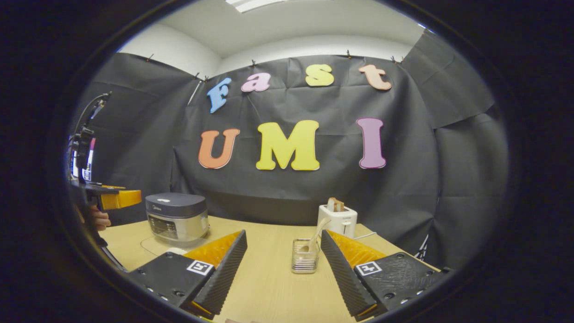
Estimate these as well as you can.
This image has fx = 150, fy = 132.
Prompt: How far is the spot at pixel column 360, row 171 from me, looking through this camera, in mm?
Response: 727 mm.

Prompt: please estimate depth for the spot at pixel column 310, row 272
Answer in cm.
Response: 29.5 cm.

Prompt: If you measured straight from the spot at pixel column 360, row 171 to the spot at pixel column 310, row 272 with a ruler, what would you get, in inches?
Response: 23.8 in.

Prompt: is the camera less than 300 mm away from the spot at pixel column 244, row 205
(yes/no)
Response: No.

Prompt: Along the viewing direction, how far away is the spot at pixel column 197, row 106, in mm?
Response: 1103 mm.

